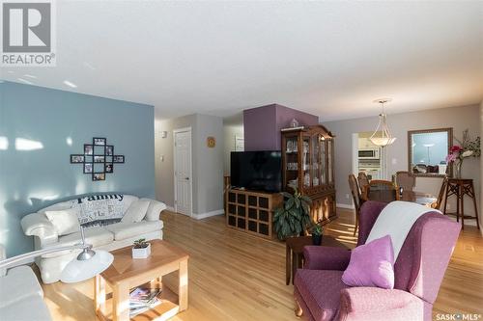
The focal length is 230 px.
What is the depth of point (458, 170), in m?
4.35
